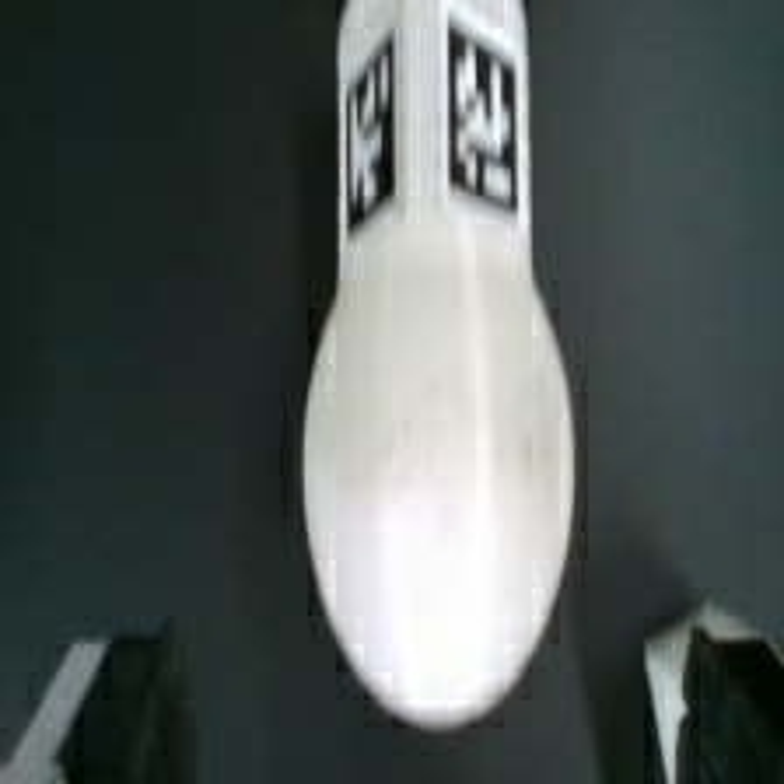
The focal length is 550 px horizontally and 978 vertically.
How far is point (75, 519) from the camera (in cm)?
15.4
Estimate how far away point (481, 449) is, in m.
0.100
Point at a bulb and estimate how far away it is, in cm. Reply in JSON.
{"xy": [435, 421], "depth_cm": 10.0}
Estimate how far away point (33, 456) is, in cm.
15.4
